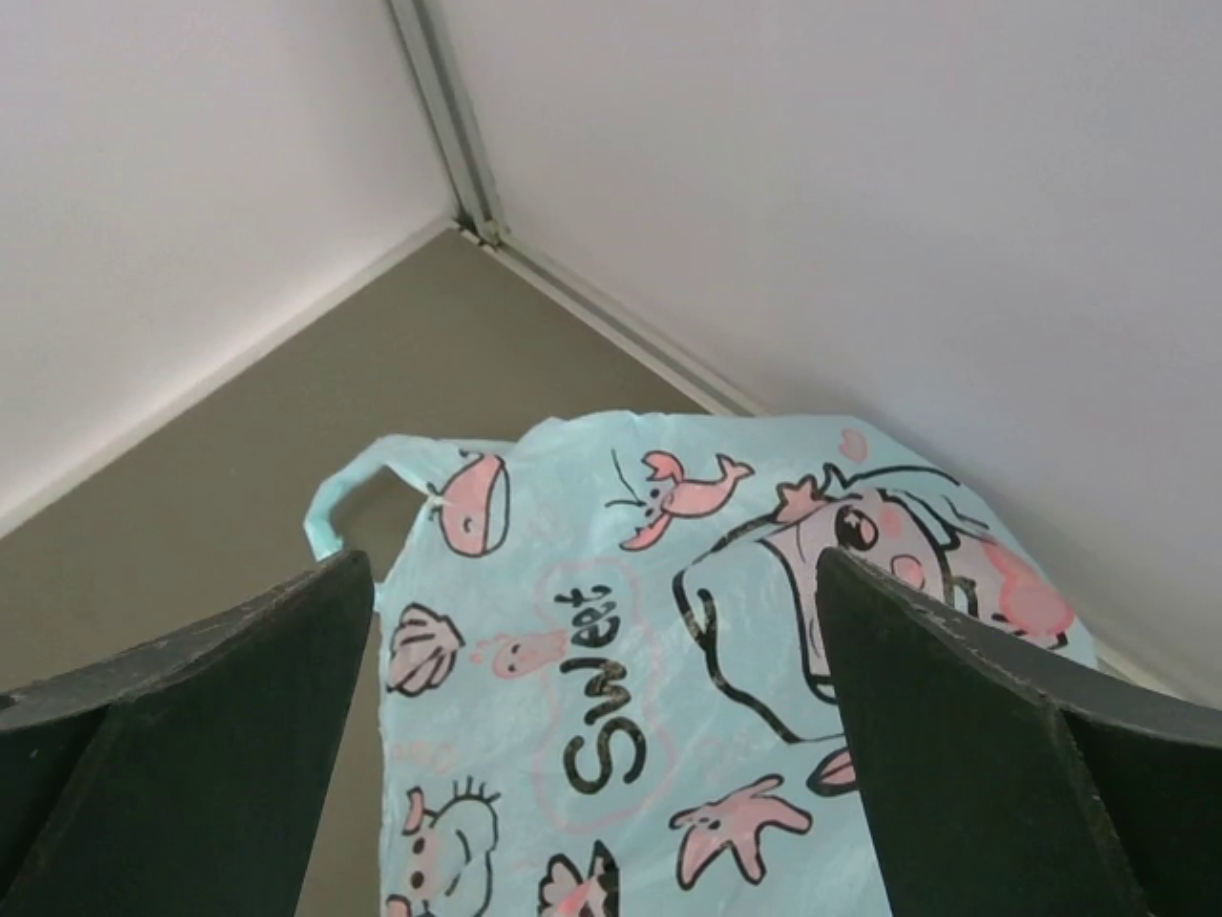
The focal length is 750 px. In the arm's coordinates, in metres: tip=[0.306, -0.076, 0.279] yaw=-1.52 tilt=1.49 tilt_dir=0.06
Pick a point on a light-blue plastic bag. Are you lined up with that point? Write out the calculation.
Light-blue plastic bag: at (613, 734)
Spot straight below the gripper: (677, 783)
Gap right in the image ~ -0.026 m
Gap up in the image ~ 0.020 m
Image right, in the arm's axes = (cos(yaw), sin(yaw)) = (cos(-1.52), sin(-1.52)) = (0.051, -0.999)
Image up, in the arm's axes = (-sin(yaw), cos(yaw)) = (0.999, 0.051)
Move = gap right * image right + gap up * image up = -0.026 * (0.051, -0.999) + 0.020 * (0.999, 0.051) = (0.019, 0.027) m
Target = tip + move = (0.306, -0.076) + (0.019, 0.027) = (0.325, -0.049) m
Distance to move = sqrt(0.019**2 + 0.027**2) = 0.033 m
Lined up (within 0.02 m)? 0.033 >= 0.02, so no
